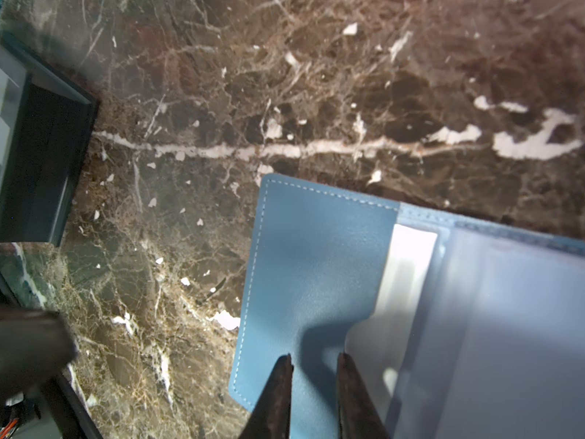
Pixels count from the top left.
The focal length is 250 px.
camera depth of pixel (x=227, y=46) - 5.5 inches
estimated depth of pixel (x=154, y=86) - 6.8 inches
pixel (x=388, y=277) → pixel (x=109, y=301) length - 7.8 inches
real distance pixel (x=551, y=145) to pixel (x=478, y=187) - 0.9 inches
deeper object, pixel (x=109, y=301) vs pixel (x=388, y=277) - pixel (x=109, y=301)
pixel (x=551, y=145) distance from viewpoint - 2.7 inches
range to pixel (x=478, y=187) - 3.1 inches
